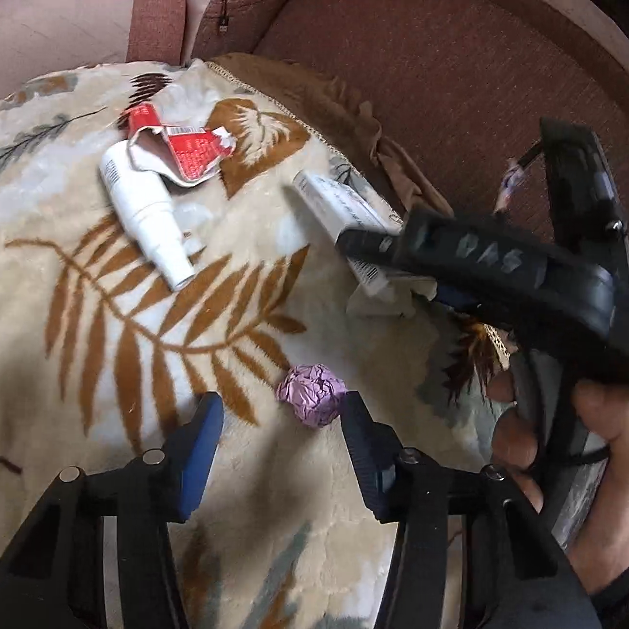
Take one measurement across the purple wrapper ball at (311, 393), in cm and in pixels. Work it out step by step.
Actual size: about 2.4 cm
Opposite edges: (295, 413), (331, 372)
Apparent size = sqrt((331 - 295)^2 + (413 - 372)^2) = 55 px
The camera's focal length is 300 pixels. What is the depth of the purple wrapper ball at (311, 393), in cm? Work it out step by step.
Depth = focal length * actual size / apparent size = 300 * 2.4 / 55 = 13.1 cm
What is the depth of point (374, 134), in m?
0.262
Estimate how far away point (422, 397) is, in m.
0.158
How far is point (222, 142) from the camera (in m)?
0.182
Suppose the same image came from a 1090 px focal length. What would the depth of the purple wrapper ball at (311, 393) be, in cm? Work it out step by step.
Depth = focal length * actual size / apparent size = 1090 * 2.4 / 55 = 47.6 cm
